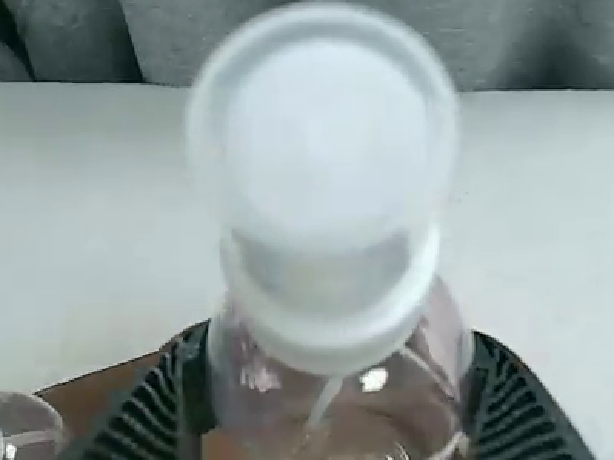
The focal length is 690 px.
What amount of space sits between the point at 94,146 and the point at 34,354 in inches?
5.27

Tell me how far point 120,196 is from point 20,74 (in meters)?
0.15

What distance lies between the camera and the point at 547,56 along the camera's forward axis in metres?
0.33

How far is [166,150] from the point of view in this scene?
38.4 centimetres

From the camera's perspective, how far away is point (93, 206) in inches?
14.20

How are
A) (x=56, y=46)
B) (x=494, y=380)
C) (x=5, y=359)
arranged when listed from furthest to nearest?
(x=56, y=46), (x=5, y=359), (x=494, y=380)

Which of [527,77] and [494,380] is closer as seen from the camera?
[494,380]

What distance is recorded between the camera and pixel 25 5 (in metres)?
0.40

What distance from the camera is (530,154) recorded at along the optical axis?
0.34 metres

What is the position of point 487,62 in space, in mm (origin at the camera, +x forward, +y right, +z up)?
(331, 86, 80)

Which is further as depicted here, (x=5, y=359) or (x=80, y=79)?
(x=80, y=79)

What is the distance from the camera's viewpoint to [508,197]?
326 millimetres

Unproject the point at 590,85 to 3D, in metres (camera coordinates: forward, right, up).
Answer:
(0.354, 0.145, 0.074)

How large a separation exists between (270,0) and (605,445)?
0.25m

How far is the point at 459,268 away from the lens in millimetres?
302

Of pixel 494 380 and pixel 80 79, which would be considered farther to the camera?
pixel 80 79

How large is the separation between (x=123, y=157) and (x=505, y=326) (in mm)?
223

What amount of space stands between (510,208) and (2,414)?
0.782 feet

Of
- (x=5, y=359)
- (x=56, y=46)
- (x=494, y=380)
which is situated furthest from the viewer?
(x=56, y=46)

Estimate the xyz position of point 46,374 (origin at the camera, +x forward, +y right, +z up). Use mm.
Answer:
(295, -109, -61)

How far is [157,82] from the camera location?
0.40 metres

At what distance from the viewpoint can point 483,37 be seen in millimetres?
319

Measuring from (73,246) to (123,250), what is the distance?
26 millimetres
